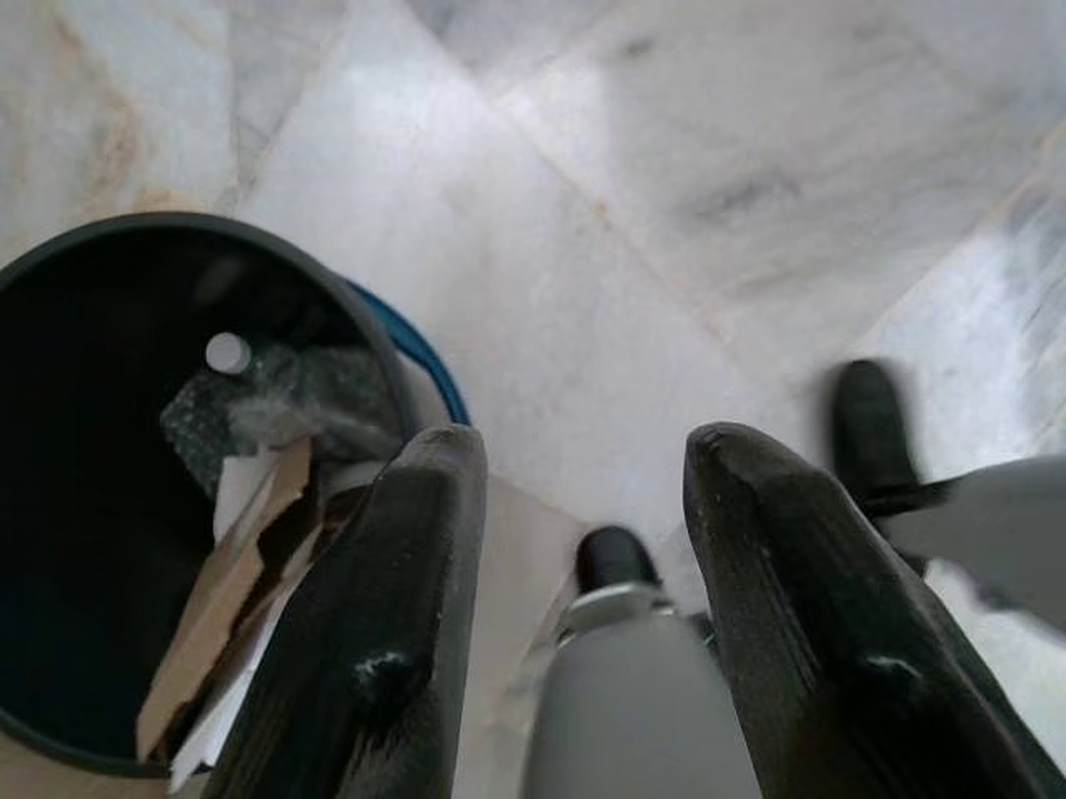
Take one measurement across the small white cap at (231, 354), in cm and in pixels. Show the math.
Real size ≈ 3.0 cm
Edges: (208, 347), (249, 360)
Size in pixels = √((249 - 208)² + (360 - 347)²) = 43 px
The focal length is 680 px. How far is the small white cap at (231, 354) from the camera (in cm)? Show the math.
Depth = focal length × real size / size in pixels = 680 × 3.0 / 43 = 47.4 cm
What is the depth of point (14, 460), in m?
0.405
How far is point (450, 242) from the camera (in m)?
0.633
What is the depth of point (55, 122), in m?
0.667
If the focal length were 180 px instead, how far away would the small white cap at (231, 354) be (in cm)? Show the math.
Depth = focal length × real size / size in pixels = 180 × 3.0 / 43 = 12.6 cm
